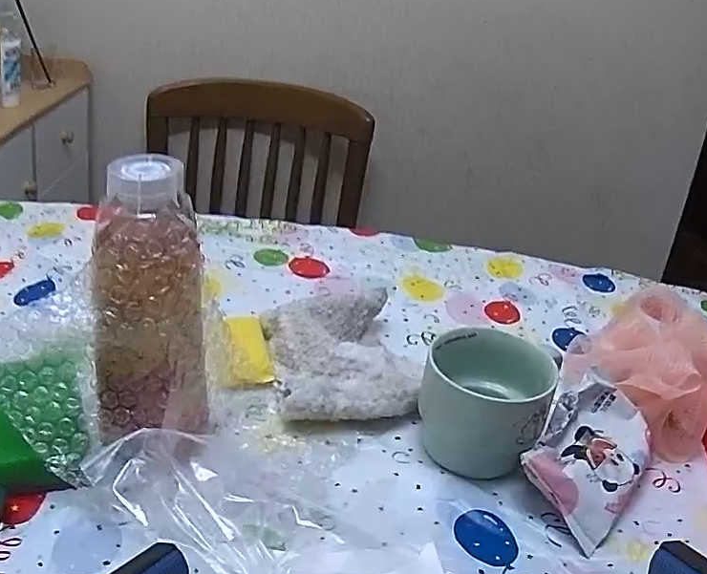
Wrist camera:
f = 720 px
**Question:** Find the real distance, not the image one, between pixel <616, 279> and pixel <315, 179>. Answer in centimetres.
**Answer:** 72

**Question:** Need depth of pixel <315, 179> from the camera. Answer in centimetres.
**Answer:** 135

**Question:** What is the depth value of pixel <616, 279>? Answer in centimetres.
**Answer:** 76

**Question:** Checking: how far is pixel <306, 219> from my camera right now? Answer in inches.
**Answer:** 55

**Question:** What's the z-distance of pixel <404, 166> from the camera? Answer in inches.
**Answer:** 55

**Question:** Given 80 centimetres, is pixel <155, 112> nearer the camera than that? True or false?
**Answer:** False.

